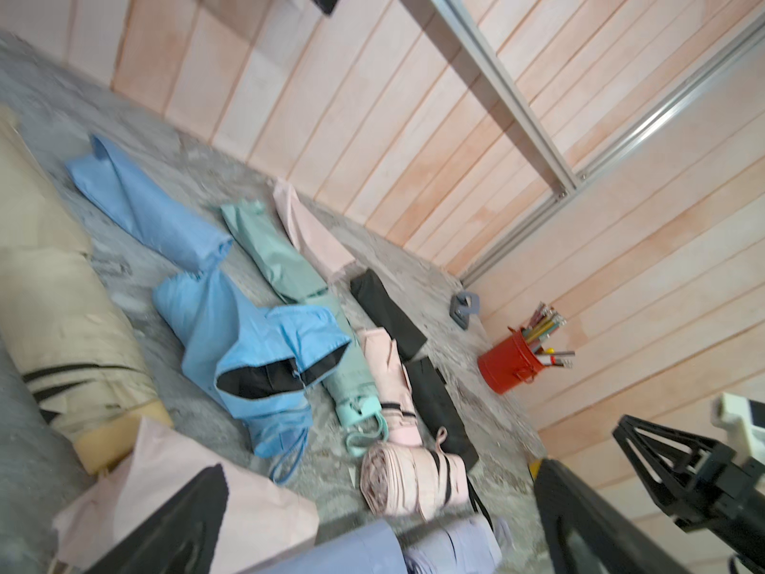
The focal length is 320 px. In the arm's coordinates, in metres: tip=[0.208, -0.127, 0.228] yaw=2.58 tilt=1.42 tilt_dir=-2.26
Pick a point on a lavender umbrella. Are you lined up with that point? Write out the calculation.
Lavender umbrella: at (453, 546)
Going straight down, the gripper lands: below the picture
Gap right in the picture ~ 0.236 m
Gap up in the picture ~ 0.065 m
Picture right, in the arm's axes = (cos(yaw), sin(yaw)) = (cos(2.58), sin(2.58)) = (-0.846, 0.533)
Picture up, in the arm's axes = (-sin(yaw), cos(yaw)) = (-0.533, -0.846)
Move = gap right * picture right + gap up * picture up = 0.236 * (-0.846, 0.533) + 0.065 * (-0.533, -0.846) = (-0.234, 0.071) m
Goal = tip + move = (0.208, -0.127) + (-0.234, 0.071) = (-0.026, -0.056) m
Distance to move = sqrt((-0.234)**2 + 0.071**2) = 0.245 m
Lined up (within 0.02 m)? 0.245 >= 0.02, so no
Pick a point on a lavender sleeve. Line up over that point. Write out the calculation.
Lavender sleeve: at (352, 551)
Going straight down, the gripper lands: below the picture
Gap right in the picture ~ 0.120 m
Gap up in the picture ~ 0.044 m
Picture right, in the arm's axes = (cos(yaw), sin(yaw)) = (cos(2.58), sin(2.58)) = (-0.846, 0.533)
Picture up, in the arm's axes = (-sin(yaw), cos(yaw)) = (-0.533, -0.846)
Move = gap right * picture right + gap up * picture up = 0.120 * (-0.846, 0.533) + 0.044 * (-0.533, -0.846) = (-0.125, 0.027) m
Goal = tip + move = (0.208, -0.127) + (-0.125, 0.027) = (0.083, -0.100) m
Distance to move = sqrt((-0.125)**2 + 0.027**2) = 0.128 m
Already lined up (within 0.02 m)? 0.128 >= 0.02, so no
